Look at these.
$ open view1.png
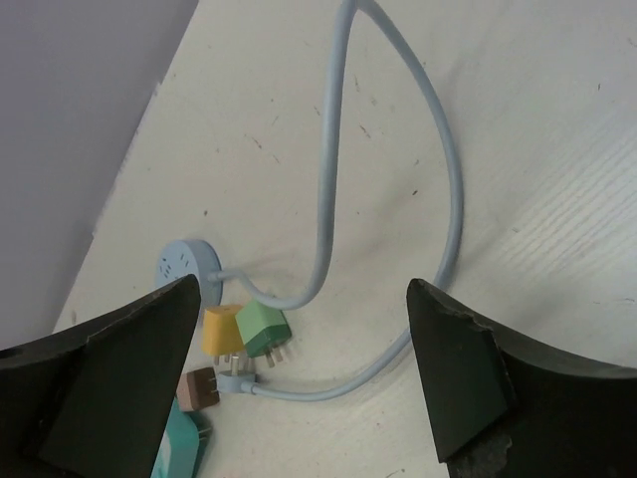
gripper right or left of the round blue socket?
right

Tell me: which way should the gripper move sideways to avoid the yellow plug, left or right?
right

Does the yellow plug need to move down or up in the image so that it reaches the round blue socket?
up

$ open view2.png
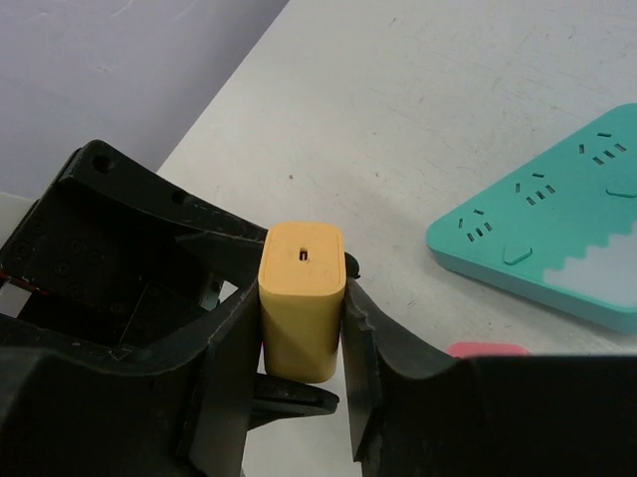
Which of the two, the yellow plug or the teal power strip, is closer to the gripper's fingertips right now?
yellow plug

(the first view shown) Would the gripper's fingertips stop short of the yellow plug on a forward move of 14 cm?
No.

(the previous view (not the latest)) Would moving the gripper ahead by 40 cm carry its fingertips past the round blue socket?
Yes.

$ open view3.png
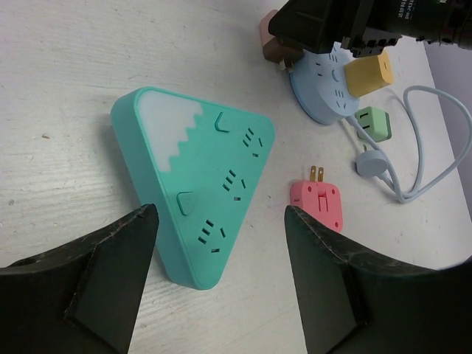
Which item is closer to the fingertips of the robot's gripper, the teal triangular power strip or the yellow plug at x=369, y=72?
teal triangular power strip

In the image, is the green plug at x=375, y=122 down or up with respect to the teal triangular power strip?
up

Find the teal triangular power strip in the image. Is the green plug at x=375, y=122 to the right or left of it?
right

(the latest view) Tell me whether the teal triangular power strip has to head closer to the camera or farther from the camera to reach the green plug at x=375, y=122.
farther

